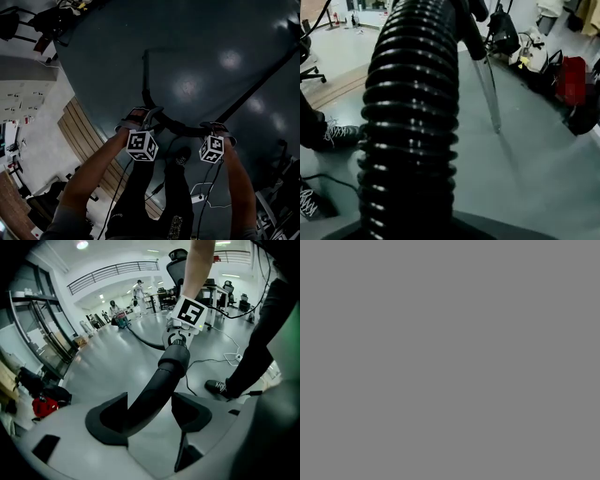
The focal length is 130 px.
### Which lies at a shorter distance from the camera: point (345, 185) or point (499, 136)?
Point (345, 185) sits closer.

### Give me the range from the camera to point (519, 47). (Unit: cm) No need to be exact.
Depth: 116cm.

### Work out how far point (527, 158) is from the camera's viewpoint. (Unit: cm) No need to be exact.
It's 68cm away.

### What is the Euclidean distance between point (354, 208) and point (323, 179) in cm? No need to be exact.
About 20cm, straight-line.

### Is point (354, 208) nearer to the camera than point (494, 159), or the other way round?
It looks like point (354, 208) is nearer.

### So how far away from us is point (323, 179) in this picture in cm? No need to be exact.
That's 33cm.

### Point (519, 47) and point (494, 159): distance in cm? No need to be exact.
Just about 109cm.

